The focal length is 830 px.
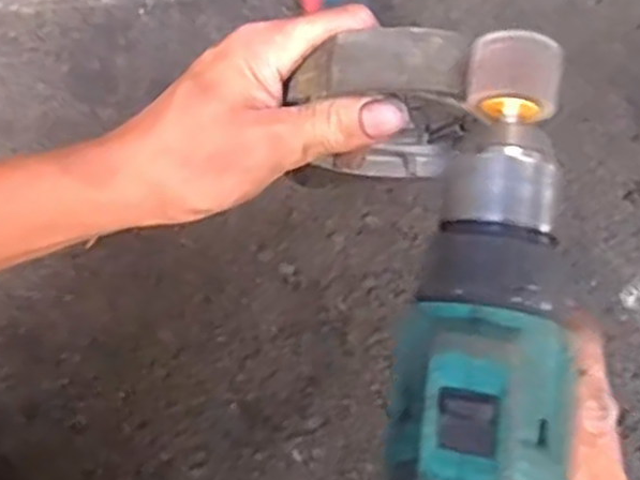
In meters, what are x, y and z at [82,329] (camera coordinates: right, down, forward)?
(-0.212, 0.078, 0.715)

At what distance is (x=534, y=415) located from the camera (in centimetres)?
27.1

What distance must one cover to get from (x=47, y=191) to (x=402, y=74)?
5.87 inches

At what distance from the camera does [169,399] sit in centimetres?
71.8

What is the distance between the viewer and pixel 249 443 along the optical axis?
2.382 feet

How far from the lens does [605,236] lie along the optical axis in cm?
81.3

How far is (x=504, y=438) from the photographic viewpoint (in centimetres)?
26.2

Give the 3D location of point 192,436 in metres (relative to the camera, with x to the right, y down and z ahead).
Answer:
(-0.114, 0.165, 0.718)

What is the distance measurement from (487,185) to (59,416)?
0.524 meters

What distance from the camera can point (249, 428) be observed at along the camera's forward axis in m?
0.727

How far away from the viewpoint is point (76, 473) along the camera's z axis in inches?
27.43

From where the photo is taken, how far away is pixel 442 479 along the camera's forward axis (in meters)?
0.262

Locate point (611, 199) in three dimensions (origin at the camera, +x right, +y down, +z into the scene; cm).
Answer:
(25.7, -4.1, 82.0)

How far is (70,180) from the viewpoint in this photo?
32.9cm
